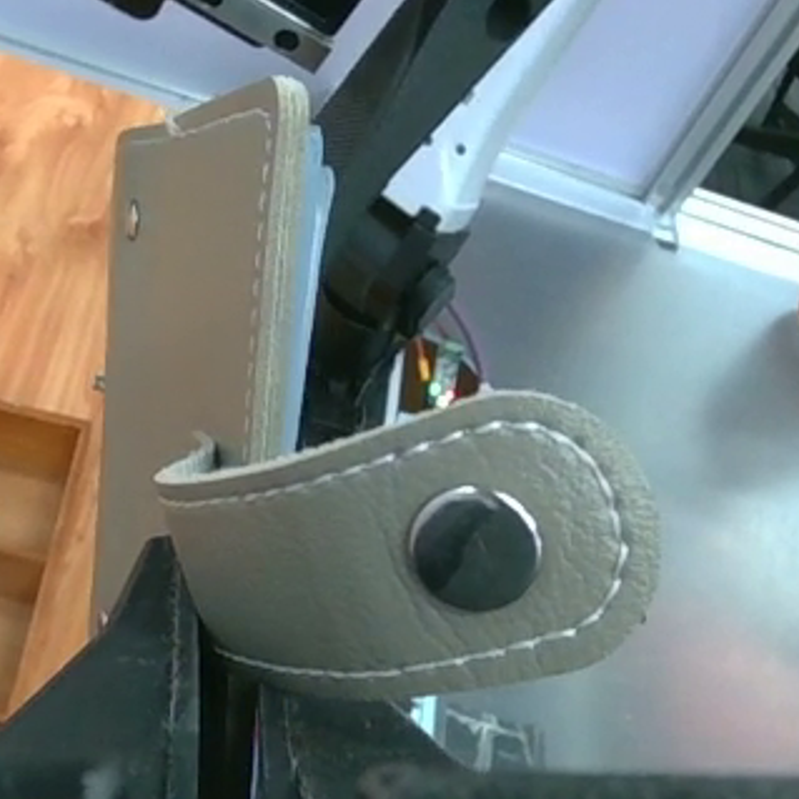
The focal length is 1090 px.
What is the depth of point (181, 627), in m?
0.106
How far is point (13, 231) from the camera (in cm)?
72.1
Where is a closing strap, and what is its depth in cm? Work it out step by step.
Position in the image: (417, 549)
Endpoints: (394, 427), (439, 692)
Span in pixels = √((439 − 394)² + (692 − 427)²) = 269 px
True span ≈ 2.1 cm
Distance = focal length × true span ÷ span in pixels = 1090 × 2.1 ÷ 269 = 8.5 cm
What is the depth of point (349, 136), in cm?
21.1
